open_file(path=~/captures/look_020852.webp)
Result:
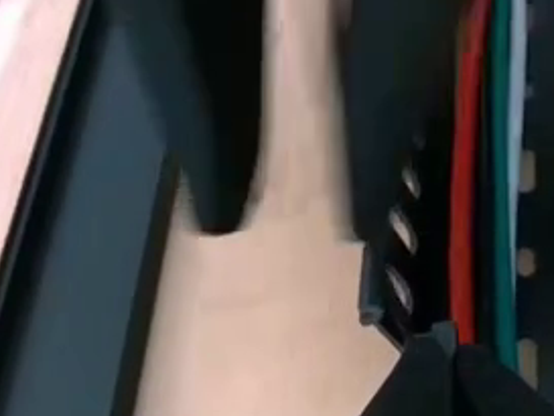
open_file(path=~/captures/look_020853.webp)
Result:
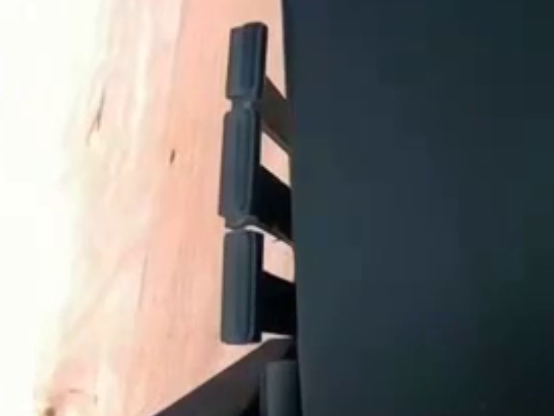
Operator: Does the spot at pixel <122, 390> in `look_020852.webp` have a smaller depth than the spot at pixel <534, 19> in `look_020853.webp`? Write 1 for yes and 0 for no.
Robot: 0
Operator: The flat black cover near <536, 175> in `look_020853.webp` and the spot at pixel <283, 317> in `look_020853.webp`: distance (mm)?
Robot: 38mm
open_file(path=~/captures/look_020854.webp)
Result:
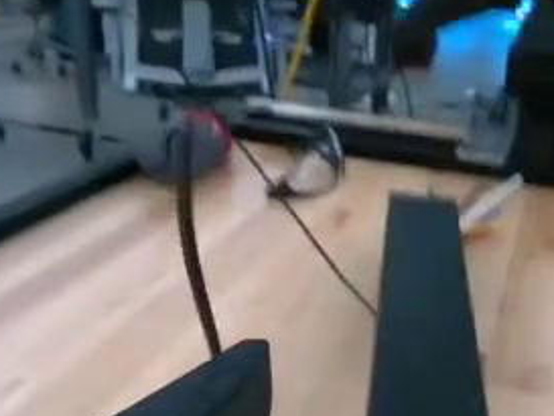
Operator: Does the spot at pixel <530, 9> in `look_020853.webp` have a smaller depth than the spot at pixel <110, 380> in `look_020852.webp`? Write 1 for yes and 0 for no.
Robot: 1
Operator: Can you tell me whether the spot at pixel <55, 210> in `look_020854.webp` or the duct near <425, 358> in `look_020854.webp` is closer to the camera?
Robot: The duct near <425, 358> in `look_020854.webp`
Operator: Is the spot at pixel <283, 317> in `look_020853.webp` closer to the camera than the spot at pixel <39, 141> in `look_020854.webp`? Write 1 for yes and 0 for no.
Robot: 1
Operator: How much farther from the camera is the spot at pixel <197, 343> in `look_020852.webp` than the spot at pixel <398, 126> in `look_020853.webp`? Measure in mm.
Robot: 72mm
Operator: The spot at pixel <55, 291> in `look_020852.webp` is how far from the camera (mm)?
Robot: 171mm
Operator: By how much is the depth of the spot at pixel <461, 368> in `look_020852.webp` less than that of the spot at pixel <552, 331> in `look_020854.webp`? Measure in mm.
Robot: 275mm
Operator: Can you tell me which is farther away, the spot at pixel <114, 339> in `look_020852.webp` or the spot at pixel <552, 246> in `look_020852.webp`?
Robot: The spot at pixel <114, 339> in `look_020852.webp`
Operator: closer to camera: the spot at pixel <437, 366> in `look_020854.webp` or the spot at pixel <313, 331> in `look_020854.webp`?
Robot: The spot at pixel <437, 366> in `look_020854.webp`
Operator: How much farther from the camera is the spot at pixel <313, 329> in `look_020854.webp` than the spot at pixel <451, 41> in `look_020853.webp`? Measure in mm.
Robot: 297mm
